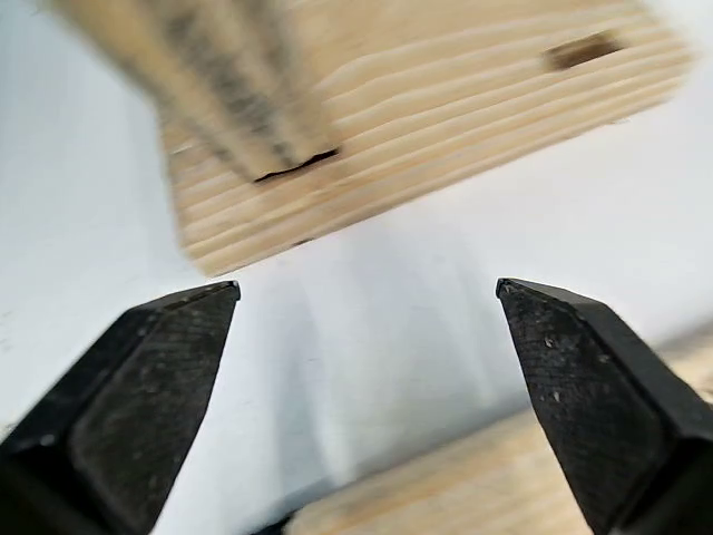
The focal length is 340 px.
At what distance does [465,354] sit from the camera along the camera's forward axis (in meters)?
0.136

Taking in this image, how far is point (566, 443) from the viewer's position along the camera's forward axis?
6.8 centimetres

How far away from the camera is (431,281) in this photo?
0.485 feet

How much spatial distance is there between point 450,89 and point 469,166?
3.5cm

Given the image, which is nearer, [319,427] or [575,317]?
[575,317]

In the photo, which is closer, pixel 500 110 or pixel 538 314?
pixel 538 314

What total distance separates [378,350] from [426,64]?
13.2 centimetres

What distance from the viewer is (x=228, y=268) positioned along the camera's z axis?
0.153m

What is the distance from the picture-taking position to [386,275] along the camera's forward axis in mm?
150

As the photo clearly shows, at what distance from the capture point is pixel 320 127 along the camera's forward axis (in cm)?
13.1

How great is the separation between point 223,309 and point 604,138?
19.4 cm

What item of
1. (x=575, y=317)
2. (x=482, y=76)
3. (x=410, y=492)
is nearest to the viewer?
(x=575, y=317)

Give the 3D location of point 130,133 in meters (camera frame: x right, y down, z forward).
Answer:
(-0.127, -0.081, 0.186)

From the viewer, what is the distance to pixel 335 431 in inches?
5.03

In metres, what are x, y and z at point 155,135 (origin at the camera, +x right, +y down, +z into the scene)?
(-0.113, -0.079, 0.184)

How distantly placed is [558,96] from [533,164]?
31 mm

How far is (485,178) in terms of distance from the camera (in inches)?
6.47

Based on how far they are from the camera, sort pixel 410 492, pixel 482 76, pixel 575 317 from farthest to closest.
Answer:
1. pixel 482 76
2. pixel 410 492
3. pixel 575 317

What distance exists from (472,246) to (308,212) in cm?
7.5

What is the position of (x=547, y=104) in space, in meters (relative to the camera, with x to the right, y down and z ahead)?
(0.085, -0.080, 0.155)

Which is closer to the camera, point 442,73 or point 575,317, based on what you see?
point 575,317

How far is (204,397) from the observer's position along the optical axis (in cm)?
7.9

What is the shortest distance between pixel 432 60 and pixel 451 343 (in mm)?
130
